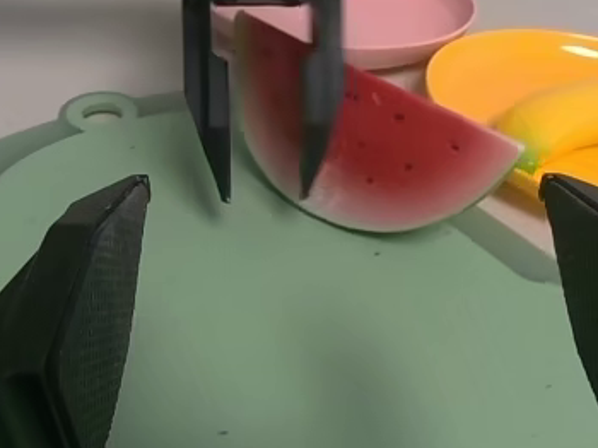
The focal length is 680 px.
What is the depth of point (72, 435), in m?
0.084
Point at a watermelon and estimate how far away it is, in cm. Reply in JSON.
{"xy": [410, 163], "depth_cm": 25.3}
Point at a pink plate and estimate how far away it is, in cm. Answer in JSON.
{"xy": [398, 23], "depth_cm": 44.4}
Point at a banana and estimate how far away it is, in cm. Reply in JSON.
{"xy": [562, 120], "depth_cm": 31.5}
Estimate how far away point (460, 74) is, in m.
0.374
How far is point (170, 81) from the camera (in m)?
0.366
